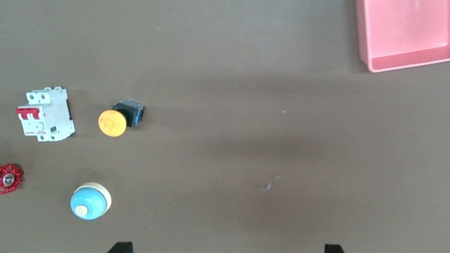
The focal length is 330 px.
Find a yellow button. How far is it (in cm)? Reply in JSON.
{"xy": [112, 122], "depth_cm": 45.2}
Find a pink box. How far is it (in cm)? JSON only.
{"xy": [423, 19], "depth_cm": 46.2}
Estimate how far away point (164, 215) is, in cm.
58.5
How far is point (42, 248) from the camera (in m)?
0.620
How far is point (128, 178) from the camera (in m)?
0.565
